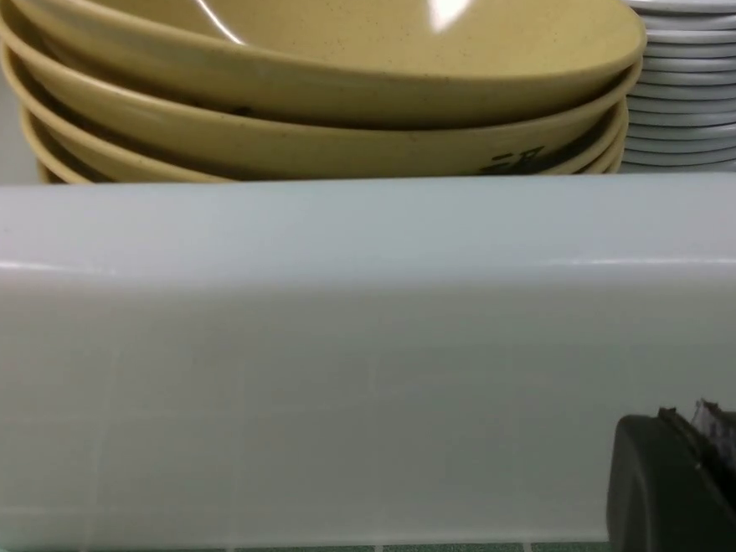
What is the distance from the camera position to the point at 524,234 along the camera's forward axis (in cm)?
13.8

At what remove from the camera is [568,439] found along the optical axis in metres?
0.19

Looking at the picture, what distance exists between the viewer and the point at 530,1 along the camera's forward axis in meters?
0.32

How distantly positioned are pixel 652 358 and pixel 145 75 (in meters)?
0.14

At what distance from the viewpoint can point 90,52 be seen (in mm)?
201

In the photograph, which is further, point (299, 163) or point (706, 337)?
point (299, 163)

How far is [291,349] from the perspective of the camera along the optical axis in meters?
0.15

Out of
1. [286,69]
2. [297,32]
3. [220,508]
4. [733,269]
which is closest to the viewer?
[733,269]

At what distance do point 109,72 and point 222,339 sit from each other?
9.5 cm

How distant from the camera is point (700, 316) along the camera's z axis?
0.14m

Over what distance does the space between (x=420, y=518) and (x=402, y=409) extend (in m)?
0.07

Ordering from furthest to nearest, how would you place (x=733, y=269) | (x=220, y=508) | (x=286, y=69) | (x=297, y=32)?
(x=297, y=32), (x=220, y=508), (x=286, y=69), (x=733, y=269)

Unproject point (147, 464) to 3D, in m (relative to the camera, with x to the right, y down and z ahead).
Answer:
(-0.058, 0.050, 0.203)

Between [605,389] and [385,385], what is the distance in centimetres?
4.9

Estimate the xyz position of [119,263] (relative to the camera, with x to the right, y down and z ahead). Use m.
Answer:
(-0.044, -0.002, 0.136)

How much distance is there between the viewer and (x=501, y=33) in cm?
32.4

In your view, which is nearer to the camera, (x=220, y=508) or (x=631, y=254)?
(x=631, y=254)

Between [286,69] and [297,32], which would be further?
[297,32]

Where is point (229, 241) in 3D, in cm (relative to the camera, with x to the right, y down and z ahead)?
(-2.5, -0.6, 13.9)

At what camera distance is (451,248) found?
136mm

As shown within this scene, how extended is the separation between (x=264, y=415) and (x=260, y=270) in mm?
58

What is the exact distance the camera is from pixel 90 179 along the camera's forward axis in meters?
0.23

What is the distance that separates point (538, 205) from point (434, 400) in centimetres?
5.5
